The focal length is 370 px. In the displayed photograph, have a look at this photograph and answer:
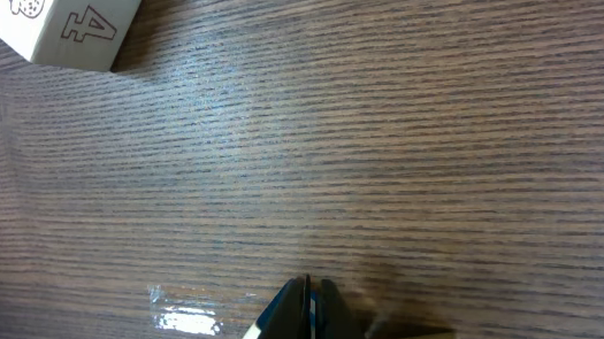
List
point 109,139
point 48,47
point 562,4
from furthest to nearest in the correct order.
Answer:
point 109,139 > point 48,47 > point 562,4

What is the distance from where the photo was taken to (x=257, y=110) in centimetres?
11.9

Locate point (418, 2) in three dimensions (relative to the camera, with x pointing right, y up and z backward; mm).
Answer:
(32, 46, -99)

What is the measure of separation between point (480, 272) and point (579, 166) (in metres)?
0.04

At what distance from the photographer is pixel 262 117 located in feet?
0.39

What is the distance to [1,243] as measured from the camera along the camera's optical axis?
16.9 centimetres

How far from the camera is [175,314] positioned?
0.14 meters

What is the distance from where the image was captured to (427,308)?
0.365ft

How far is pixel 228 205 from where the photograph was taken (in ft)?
0.42

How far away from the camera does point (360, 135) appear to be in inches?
4.33

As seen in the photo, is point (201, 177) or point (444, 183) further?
point (201, 177)

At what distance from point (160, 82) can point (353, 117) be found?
0.07 metres

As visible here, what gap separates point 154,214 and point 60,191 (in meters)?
0.05

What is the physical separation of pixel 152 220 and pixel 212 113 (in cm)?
4.8

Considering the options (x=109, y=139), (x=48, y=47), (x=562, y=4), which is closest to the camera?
(x=562, y=4)

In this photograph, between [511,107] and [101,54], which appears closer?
[511,107]

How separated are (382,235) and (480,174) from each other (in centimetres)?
3.3

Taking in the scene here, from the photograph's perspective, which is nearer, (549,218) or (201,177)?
(549,218)

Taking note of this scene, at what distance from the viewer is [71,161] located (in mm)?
148

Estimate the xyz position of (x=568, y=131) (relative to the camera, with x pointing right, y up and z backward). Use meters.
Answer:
(0.068, 0.010, -0.093)

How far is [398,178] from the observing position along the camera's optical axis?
0.11 meters

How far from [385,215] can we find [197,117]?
70 millimetres

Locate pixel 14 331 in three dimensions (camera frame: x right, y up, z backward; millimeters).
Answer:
(-132, -74, -175)
